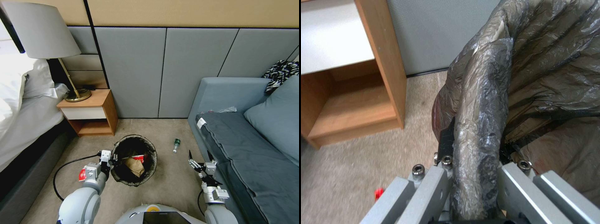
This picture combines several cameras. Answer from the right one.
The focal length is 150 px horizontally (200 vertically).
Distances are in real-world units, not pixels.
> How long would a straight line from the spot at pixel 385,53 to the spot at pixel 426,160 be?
322 millimetres
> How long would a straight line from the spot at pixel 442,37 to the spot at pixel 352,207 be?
621 millimetres
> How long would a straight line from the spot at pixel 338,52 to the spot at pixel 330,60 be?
27 millimetres
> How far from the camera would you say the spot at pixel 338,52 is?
379 millimetres
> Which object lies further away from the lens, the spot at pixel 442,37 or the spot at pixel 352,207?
the spot at pixel 442,37
